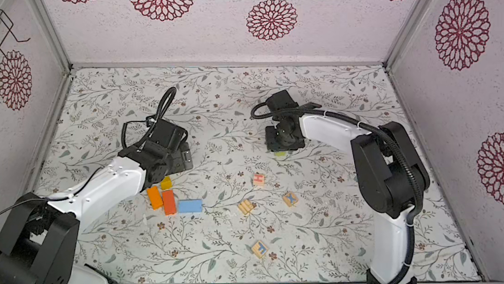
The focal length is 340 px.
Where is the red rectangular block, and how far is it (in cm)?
(167, 196), 92.1 cm
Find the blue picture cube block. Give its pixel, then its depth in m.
(260, 249), 0.824 m
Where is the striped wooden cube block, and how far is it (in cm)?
(246, 206), 89.4 cm
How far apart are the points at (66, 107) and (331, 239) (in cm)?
88.6
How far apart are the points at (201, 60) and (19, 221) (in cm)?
90.3
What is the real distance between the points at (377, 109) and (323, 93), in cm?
17.8
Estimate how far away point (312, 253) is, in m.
0.834
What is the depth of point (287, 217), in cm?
89.0
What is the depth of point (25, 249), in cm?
45.4
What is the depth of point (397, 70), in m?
1.264
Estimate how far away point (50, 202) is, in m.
0.469
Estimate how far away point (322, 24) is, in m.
1.162
